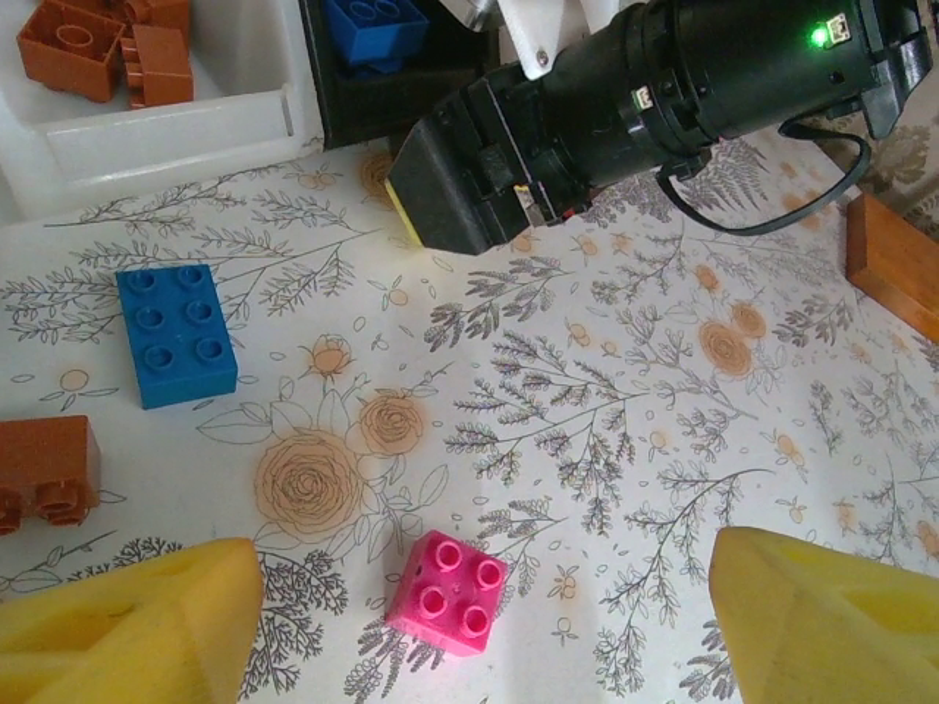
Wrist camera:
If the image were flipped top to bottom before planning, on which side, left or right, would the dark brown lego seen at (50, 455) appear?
Left.
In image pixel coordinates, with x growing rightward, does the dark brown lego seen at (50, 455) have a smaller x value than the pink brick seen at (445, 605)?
Yes.
